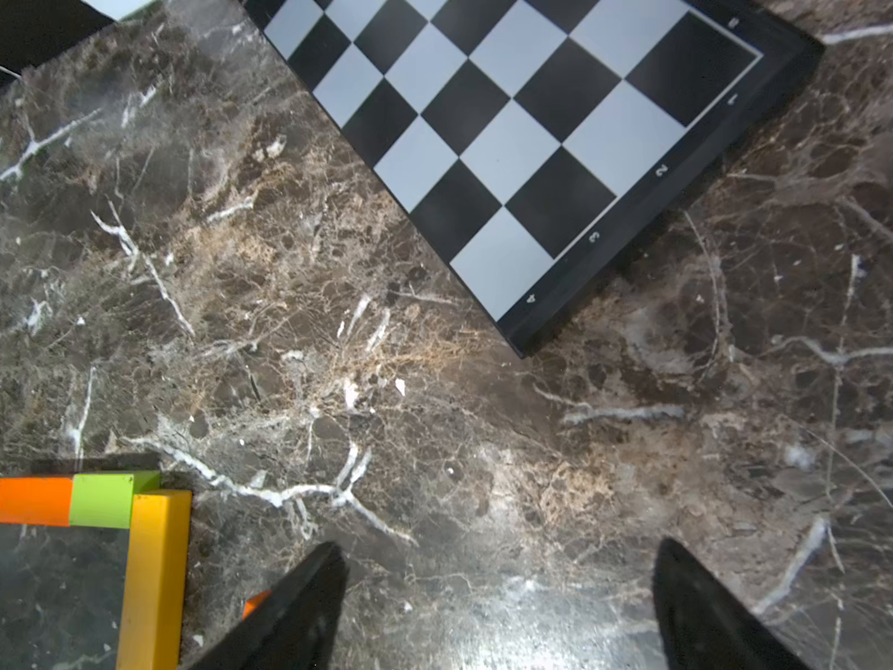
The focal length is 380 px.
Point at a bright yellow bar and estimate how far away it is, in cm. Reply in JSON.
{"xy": [148, 643], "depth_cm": 20.5}
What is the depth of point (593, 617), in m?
0.152
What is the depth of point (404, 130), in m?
0.177
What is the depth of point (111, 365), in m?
0.271
